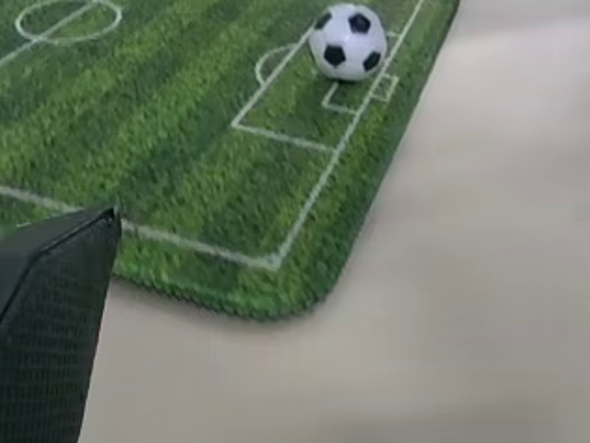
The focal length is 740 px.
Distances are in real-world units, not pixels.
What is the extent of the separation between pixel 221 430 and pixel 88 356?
4.3 centimetres

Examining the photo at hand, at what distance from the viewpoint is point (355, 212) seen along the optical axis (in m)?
0.175

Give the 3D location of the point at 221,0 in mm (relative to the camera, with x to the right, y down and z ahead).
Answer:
(-27, -82, 270)

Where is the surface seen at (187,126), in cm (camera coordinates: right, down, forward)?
(-2.9, -2.6, 20.1)

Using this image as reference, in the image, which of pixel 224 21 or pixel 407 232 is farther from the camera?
pixel 224 21

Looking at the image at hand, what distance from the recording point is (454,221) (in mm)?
180

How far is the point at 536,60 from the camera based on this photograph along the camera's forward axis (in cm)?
25.5

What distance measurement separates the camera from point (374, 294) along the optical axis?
158 mm

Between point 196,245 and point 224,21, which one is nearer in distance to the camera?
point 196,245

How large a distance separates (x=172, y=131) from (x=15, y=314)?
132 millimetres

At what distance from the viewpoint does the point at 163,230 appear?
0.540 ft

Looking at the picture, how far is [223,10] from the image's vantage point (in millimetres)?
263

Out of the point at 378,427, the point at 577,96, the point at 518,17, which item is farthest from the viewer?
the point at 518,17

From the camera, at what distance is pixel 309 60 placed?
0.237 metres

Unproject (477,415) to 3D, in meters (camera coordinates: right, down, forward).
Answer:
(0.033, 0.035, 0.134)

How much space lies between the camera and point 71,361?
0.280 ft

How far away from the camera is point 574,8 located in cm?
29.8

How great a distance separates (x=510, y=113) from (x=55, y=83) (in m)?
0.137

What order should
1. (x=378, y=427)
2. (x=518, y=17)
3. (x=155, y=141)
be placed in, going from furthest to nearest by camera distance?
(x=518, y=17)
(x=155, y=141)
(x=378, y=427)

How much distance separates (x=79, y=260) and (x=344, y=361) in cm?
6.9

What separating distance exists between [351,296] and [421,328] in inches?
0.63

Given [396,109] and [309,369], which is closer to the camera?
[309,369]
